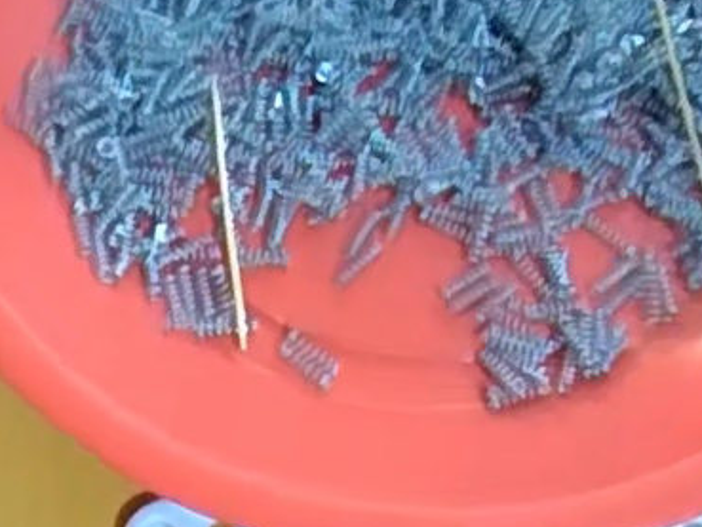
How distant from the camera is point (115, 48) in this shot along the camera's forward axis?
0.246 metres

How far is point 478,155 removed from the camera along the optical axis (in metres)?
0.242

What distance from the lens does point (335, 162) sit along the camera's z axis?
237 mm

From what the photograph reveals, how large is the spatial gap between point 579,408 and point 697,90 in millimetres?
76

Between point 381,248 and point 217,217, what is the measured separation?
0.032 metres

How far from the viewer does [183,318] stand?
22.2 centimetres

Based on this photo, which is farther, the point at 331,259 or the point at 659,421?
the point at 331,259

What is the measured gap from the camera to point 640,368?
0.719 ft

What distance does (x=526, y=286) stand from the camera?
0.228m

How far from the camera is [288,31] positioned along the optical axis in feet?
0.825

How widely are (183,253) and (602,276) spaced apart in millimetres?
80

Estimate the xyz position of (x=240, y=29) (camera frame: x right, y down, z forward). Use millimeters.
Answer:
(-23, -49, 252)

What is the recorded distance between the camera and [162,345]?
0.713 ft

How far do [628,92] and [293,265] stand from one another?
79 mm

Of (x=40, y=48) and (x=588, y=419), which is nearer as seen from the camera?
(x=588, y=419)

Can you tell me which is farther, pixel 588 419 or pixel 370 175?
pixel 370 175

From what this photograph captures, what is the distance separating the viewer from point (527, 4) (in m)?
0.255

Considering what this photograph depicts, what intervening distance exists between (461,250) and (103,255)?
67mm

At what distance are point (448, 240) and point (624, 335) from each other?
0.038 meters

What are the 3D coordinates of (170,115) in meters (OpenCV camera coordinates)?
(-0.036, -0.030, 0.241)

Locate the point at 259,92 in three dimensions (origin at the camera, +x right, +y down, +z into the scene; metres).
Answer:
(-0.019, -0.035, 0.245)
